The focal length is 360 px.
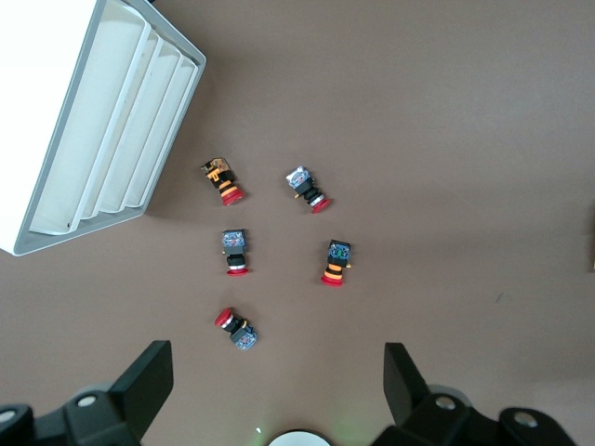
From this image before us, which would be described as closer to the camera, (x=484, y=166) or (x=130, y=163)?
(x=130, y=163)

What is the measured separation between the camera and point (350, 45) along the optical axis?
57.0cm

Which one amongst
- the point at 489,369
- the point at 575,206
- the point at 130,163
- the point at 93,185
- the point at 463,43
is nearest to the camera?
the point at 93,185

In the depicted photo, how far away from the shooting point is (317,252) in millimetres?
637

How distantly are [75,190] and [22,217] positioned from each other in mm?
68

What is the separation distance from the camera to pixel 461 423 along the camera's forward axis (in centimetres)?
9.7

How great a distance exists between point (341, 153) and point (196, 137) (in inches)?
9.64

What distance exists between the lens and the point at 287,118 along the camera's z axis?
0.59m

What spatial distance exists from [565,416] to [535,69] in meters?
0.64

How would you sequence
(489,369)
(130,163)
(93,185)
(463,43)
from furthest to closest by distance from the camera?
(489,369) → (463,43) → (130,163) → (93,185)

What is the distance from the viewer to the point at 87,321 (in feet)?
2.21

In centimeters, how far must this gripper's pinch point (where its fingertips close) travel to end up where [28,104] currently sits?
33.7

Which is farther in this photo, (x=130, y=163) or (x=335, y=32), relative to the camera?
(x=335, y=32)

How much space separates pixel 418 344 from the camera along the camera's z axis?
0.67 meters

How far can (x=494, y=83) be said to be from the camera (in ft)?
1.89

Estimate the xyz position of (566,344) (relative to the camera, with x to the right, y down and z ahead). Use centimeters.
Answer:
(49.0, 21.6, 65.8)

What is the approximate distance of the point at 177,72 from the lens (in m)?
0.51

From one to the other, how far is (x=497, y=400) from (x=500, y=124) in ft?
1.68

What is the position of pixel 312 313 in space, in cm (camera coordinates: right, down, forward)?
(2.3, 15.8, 65.9)

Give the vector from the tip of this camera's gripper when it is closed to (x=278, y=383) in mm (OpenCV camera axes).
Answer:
(-32, 238, 525)

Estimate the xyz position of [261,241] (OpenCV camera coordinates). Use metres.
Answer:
(-0.068, 0.025, 0.636)

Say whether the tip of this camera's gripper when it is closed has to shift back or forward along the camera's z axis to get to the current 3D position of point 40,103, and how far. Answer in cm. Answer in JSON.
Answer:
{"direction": "forward", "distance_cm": 16.2}

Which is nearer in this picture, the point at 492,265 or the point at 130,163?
the point at 130,163

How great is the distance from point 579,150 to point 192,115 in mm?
644

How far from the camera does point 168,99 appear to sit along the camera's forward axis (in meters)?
0.53

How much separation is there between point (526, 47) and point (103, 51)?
23.64 inches

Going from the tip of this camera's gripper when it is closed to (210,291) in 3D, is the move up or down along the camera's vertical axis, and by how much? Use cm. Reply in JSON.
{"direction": "down", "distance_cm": 5.5}
